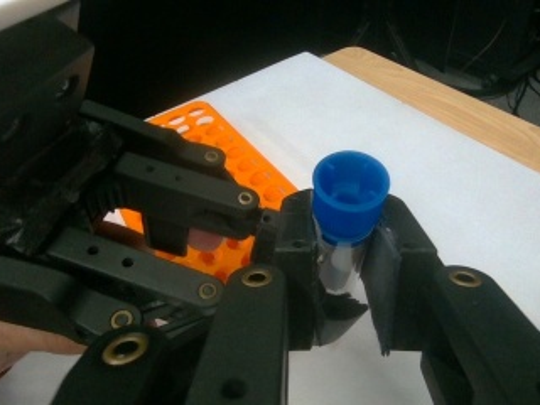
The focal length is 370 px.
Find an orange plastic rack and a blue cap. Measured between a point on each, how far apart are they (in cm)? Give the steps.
Orange plastic rack: pixel (194, 120), depth ≈ 37.6 cm
Blue cap: pixel (351, 181), depth ≈ 7.6 cm
Gap in the image plane ≈ 14.5 cm
Depth gap = 37.6 - 7.6 = 30.0 cm
Straight-line distance = sqrt(gap in the image plane^2 + depth gap^2) = sqrt(14.5^2 + 30.0^2) = 33.3 cm
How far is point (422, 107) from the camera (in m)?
0.474
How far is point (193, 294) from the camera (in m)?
0.105
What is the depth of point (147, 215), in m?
0.136
